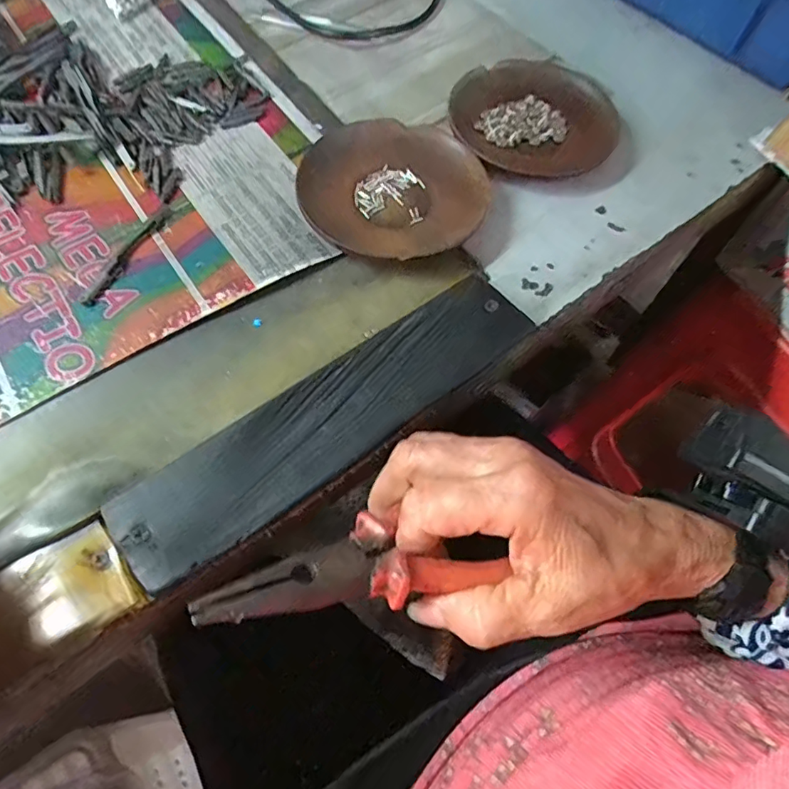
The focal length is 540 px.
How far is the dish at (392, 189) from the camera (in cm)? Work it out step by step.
Endpoints: (296, 189), (491, 189)
Actual span ≈ 12.1 cm
Apparent span = 491 − 296 = 195 px
Depth = focal length × actual span ÷ apparent span = 540 × 12.1 ÷ 195 = 33.5 cm
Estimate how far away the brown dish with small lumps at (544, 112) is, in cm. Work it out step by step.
Endpoints: (449, 119), (619, 119)
Actual span ≈ 11.7 cm
Apparent span = 619 − 449 = 170 px
Depth = focal length × actual span ÷ apparent span = 540 × 11.7 ÷ 170 = 37.2 cm
